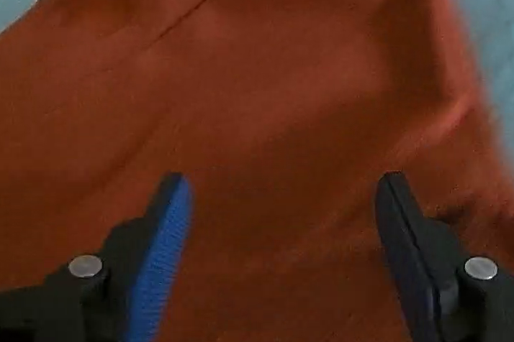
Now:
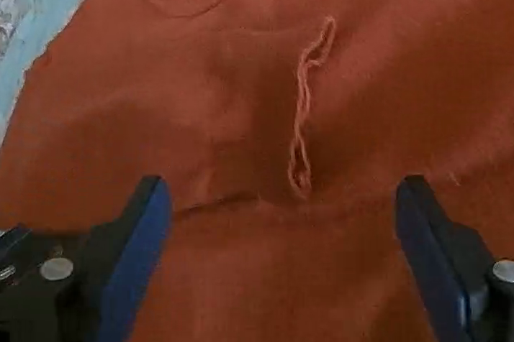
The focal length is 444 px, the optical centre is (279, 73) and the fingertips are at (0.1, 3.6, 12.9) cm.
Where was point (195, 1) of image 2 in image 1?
[95, 59]
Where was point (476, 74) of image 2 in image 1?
[317, 174]
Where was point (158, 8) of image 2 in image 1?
[62, 59]
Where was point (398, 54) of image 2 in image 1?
[255, 147]
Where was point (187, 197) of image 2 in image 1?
[72, 243]
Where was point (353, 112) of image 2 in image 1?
[210, 195]
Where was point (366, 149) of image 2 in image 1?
[217, 231]
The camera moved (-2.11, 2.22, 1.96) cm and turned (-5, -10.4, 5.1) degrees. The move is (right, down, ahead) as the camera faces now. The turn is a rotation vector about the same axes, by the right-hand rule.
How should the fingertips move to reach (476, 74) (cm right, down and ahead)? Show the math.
Same point in image 1: (317, 174)
Lens distortion: too large to triangulate
Depth ~ 14.2 cm
Right of the camera ~ 6.8 cm
Down from the camera ~ 0.0 cm
Offset = (right, down, depth) - fingertips = (6.8, 0.0, 14.2) - (0.1, 3.6, 12.9) = (6.7, -3.6, 1.3) cm
Between the fingers? no
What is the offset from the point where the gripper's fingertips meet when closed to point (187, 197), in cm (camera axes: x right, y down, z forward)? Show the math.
Same point in image 1: (72, 243)
Lens distortion: too large to triangulate
Depth ~ 22.1 cm
Right of the camera ~ -4.8 cm
Down from the camera ~ 6.5 cm
Offset = (right, down, depth) - fingertips = (-4.8, 6.5, 22.1) - (0.1, 3.6, 12.9) = (-4.9, 2.9, 9.2) cm
Between the fingers? no
